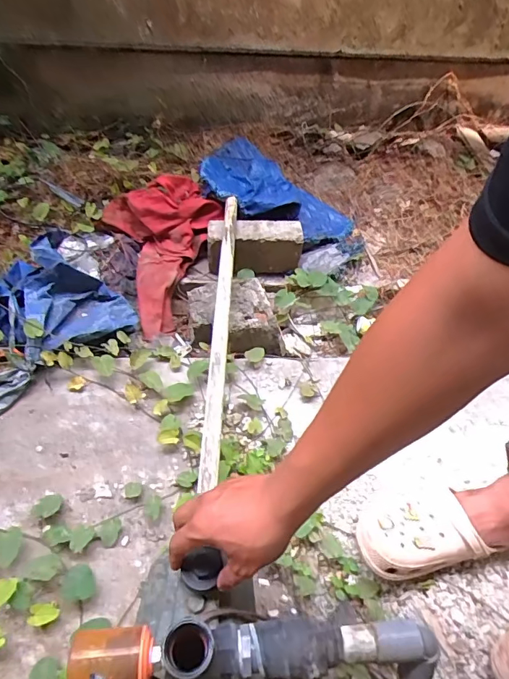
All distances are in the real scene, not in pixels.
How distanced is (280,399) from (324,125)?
0.899 m

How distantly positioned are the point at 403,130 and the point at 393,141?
43mm

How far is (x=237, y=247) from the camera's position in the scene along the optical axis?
95.6cm

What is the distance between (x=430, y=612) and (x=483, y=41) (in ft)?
4.452

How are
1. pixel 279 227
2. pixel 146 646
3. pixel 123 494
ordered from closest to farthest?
pixel 146 646 → pixel 123 494 → pixel 279 227

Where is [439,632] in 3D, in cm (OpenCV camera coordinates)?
(25.6, 40.5, 62.5)

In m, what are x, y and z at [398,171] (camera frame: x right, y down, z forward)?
(0.390, -0.455, 1.227)

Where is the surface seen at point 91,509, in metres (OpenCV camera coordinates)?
(-0.251, 0.261, 0.696)

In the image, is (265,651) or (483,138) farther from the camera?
(483,138)

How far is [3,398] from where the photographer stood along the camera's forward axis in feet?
2.573

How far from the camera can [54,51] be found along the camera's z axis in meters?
1.056

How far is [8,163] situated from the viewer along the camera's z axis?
3.533ft

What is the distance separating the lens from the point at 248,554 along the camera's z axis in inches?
16.51

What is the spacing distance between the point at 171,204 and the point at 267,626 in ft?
2.740

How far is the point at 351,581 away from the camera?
25.64 inches

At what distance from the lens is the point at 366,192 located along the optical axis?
1.191 metres

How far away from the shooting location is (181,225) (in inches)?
39.66

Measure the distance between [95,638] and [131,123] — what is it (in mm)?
1172

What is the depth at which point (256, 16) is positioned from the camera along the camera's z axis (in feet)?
3.537

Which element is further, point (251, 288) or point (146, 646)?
point (251, 288)

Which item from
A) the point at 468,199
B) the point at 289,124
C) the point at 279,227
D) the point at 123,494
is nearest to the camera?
the point at 123,494

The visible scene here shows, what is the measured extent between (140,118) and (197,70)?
7.50 inches

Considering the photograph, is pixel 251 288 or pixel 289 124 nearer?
pixel 251 288
